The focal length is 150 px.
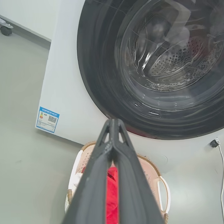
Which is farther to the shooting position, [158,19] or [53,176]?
[53,176]

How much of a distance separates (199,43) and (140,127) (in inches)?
10.78

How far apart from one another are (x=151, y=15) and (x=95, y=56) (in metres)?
0.154

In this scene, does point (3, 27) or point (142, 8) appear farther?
point (3, 27)

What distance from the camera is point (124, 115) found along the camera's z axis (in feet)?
1.484

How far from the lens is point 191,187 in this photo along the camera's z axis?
0.761 m

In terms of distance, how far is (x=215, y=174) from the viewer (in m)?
0.929

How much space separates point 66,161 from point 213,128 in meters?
0.515

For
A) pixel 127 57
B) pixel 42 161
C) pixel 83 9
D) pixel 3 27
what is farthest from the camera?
pixel 3 27

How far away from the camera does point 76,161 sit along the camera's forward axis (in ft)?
1.390

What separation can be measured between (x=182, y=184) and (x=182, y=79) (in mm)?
567

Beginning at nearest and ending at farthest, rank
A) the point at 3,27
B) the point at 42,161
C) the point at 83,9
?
the point at 83,9
the point at 42,161
the point at 3,27

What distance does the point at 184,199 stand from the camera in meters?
0.686

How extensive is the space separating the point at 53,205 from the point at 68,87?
36.2 cm

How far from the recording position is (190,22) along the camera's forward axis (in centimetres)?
35.3

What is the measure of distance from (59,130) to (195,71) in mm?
494

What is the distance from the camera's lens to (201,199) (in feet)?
2.401

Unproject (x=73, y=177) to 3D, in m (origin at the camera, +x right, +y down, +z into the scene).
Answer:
(-0.104, 0.177, 0.403)

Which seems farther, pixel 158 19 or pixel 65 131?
pixel 65 131

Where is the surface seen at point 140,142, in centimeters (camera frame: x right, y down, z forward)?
(10.9, 11.2, 56.3)

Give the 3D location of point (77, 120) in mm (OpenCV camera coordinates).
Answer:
(-120, 30, 526)

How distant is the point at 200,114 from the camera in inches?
17.66

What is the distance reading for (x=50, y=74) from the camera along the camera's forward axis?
0.430 m
